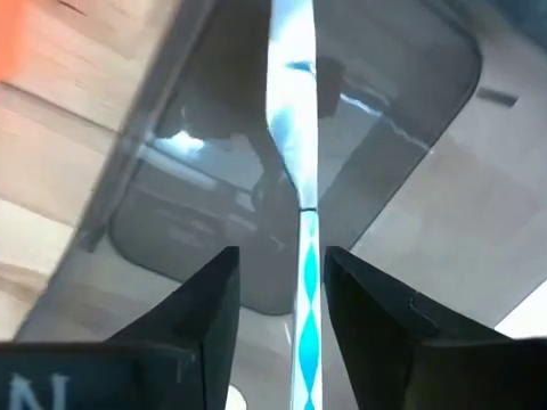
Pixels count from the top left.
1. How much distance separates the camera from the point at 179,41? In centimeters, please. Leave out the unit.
15.4
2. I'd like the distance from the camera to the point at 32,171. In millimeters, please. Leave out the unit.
170
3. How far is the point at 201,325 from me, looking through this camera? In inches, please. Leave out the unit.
2.5
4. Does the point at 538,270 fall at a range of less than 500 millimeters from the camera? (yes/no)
yes
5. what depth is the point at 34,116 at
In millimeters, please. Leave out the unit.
160
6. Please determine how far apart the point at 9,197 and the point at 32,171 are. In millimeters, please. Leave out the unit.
19
